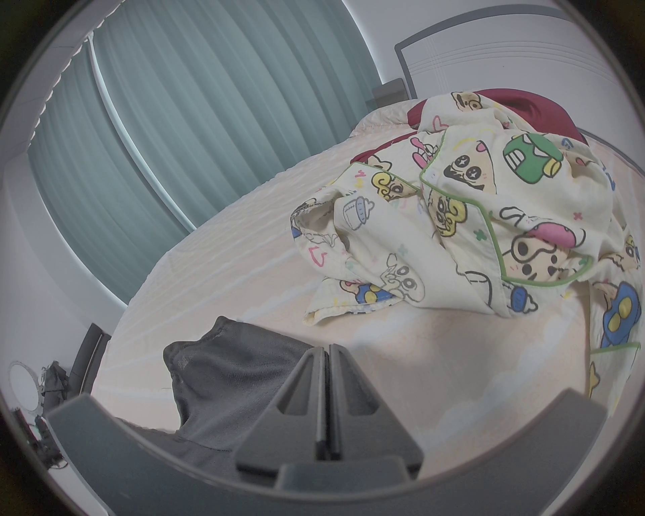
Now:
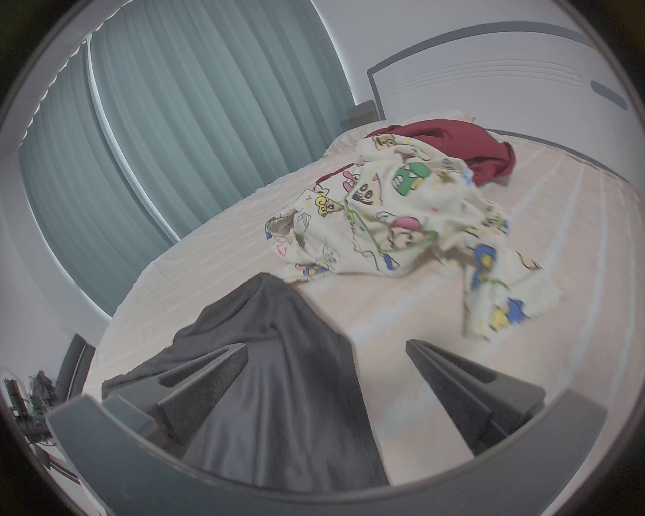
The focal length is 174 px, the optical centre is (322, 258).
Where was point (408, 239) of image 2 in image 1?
[551, 262]
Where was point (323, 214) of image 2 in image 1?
[385, 200]
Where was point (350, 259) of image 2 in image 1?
[444, 285]
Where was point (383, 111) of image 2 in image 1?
[415, 89]
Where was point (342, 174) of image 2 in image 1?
[409, 142]
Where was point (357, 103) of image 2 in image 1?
[383, 81]
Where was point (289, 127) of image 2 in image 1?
[310, 107]
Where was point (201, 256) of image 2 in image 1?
[211, 251]
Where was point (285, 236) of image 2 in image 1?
[321, 234]
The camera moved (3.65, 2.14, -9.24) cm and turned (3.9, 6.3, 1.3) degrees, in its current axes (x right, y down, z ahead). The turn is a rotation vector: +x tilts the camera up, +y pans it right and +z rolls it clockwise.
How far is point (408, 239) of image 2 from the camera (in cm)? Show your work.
Same point in image 1: (551, 262)
Lens distortion: too large to triangulate
Estimated depth ≈ 15.2 cm
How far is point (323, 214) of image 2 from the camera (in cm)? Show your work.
Same point in image 1: (385, 200)
Lens distortion: small
Corrected for the turn = (385, 200) rotated by (-3.9, -6.3, -1.3) degrees = (362, 213)
Parallax in x = 362 − 323 = 39 px
Pixels from centre = 362 − 322 = 40 px
Depth = (focal length × move right − pixels from centre × move ahead) ÷ parallax = (174 × 3.65 − 40 × (-9.24)) ÷ 39 = (635.1 − (-369.6)) ÷ 39 = 1004.7 ÷ 39 = 25.8 cm
